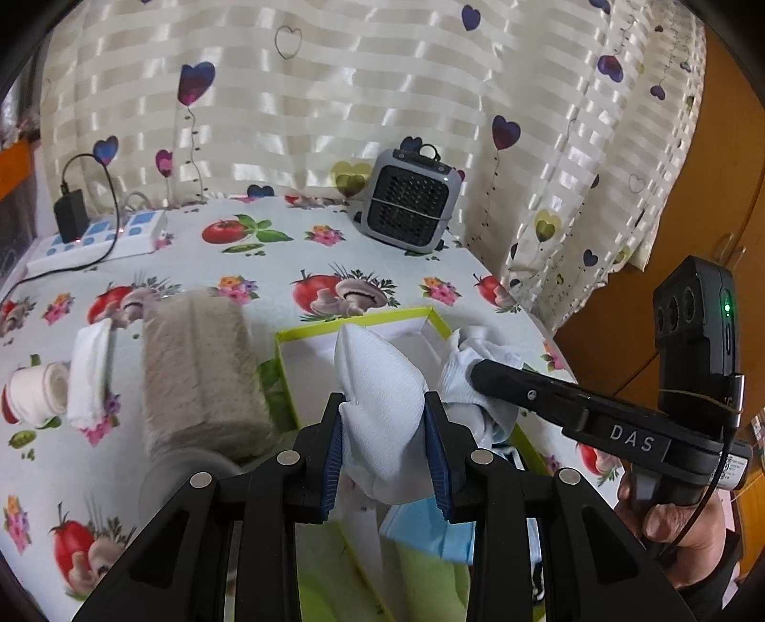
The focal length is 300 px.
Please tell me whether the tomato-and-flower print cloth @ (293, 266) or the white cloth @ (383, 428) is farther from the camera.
the tomato-and-flower print cloth
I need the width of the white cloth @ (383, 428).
around 30 millimetres
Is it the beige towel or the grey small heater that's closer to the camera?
the beige towel
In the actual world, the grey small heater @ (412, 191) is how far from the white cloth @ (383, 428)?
around 332 millimetres
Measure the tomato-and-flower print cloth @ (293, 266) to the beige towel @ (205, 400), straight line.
around 225 millimetres
